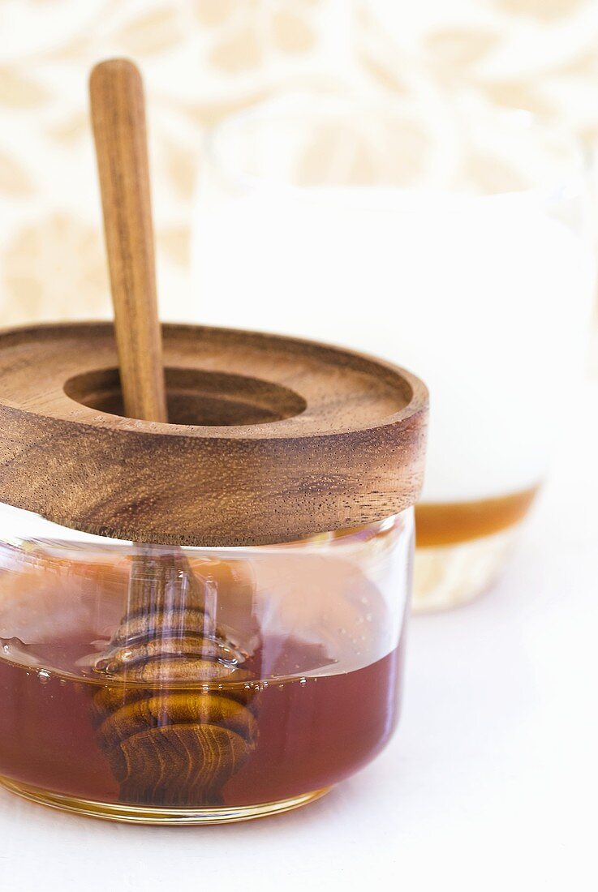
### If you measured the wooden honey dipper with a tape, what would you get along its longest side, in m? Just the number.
0.144

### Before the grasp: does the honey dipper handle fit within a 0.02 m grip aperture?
yes

